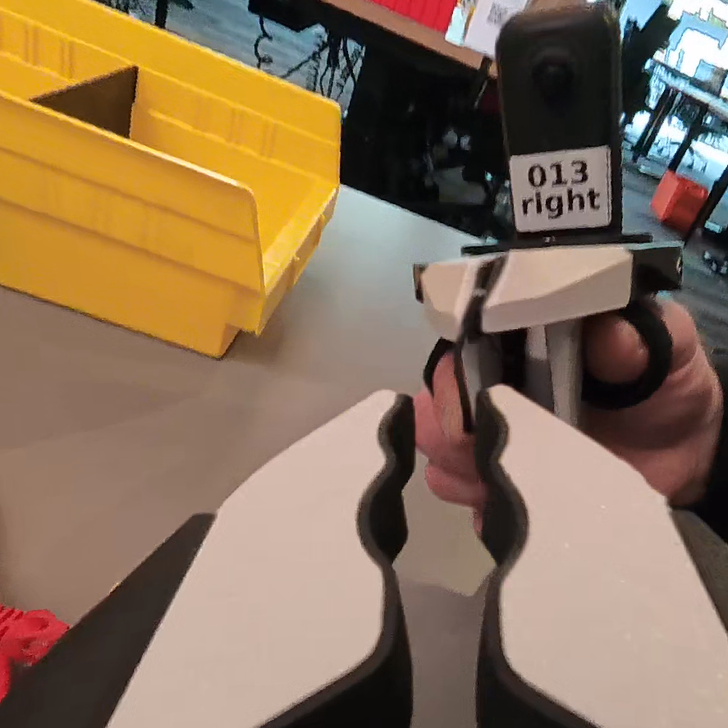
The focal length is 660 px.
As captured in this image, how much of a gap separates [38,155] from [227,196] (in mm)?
83

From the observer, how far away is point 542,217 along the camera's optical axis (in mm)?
278

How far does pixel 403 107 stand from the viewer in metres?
1.987

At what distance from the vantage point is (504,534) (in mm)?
94

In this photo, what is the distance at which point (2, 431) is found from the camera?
0.967ft

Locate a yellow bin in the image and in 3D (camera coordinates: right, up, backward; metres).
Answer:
(0, 176), at (-0.159, 0.080, -0.340)

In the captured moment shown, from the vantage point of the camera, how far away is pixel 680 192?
4.381 meters

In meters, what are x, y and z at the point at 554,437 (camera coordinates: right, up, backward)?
(0.033, -0.013, -0.105)

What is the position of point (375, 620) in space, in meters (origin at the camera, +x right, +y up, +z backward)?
(0.002, -0.030, -0.074)

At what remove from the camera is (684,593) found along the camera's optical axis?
7.2 cm

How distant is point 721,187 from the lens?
11.348ft

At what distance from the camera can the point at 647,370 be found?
7.70 inches
